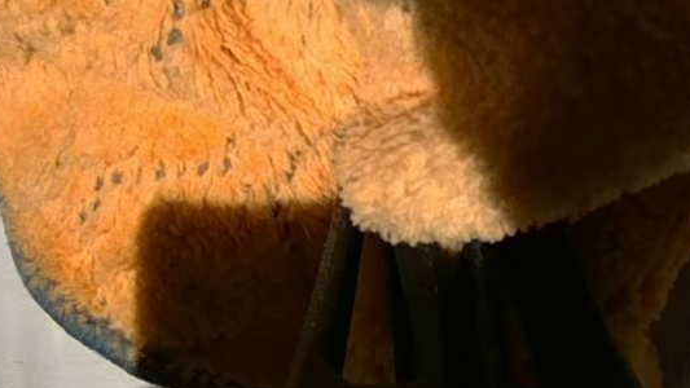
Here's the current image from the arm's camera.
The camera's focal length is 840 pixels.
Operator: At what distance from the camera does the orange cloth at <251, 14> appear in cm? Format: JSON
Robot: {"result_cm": 11.5}
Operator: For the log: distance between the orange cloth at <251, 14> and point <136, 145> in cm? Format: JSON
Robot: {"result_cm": 2.7}
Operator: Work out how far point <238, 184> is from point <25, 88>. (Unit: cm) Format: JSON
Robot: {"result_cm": 3.8}
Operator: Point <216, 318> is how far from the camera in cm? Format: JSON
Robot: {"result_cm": 12.4}
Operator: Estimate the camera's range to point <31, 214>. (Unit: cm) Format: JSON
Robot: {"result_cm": 13.2}
